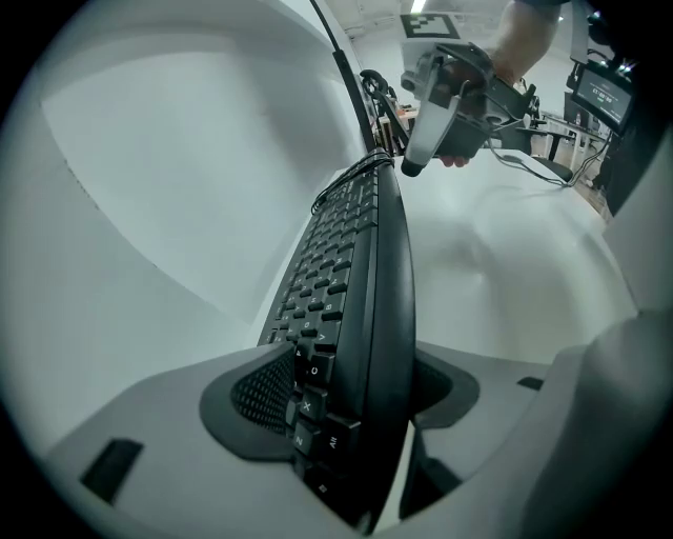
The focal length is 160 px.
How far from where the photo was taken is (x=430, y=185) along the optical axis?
11.09 inches

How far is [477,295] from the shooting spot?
0.141 metres

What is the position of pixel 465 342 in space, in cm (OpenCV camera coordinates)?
(12.4, 7.4, 12.1)

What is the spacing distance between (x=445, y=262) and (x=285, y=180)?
0.569 m

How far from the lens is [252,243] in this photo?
40.9cm

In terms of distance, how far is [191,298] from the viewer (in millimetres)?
258

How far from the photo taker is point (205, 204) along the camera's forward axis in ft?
0.921

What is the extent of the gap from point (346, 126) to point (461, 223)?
149.4 centimetres

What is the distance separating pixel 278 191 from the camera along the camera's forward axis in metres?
0.494

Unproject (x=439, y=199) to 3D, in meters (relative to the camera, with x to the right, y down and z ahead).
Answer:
(0.184, -0.123, 0.250)

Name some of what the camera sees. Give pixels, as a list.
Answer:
- keyboard (362, 274)

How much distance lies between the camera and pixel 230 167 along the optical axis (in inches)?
12.92

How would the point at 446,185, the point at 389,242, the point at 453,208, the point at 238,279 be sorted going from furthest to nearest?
the point at 238,279, the point at 446,185, the point at 453,208, the point at 389,242

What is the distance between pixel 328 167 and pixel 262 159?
0.505m

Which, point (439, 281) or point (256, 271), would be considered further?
point (256, 271)

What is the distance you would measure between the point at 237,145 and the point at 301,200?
31.6 cm

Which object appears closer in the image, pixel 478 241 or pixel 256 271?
pixel 478 241

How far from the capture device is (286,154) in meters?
0.521
